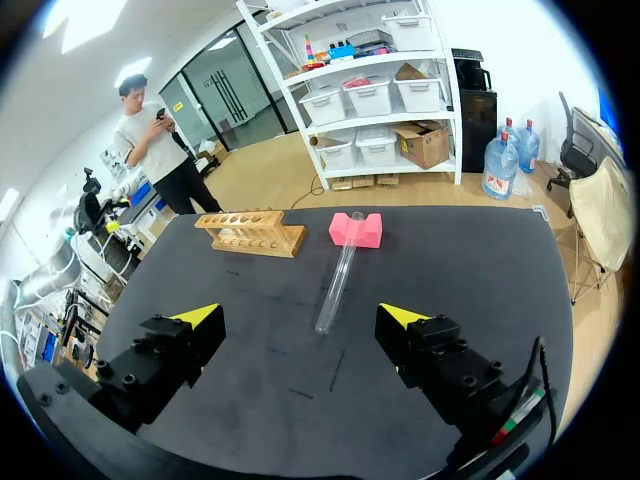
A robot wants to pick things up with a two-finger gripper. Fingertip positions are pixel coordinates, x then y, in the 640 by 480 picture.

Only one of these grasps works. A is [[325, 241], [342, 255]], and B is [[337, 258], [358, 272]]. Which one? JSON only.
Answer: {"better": "B", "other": "slips"}

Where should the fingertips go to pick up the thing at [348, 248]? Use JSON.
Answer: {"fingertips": [[330, 244], [382, 248]]}

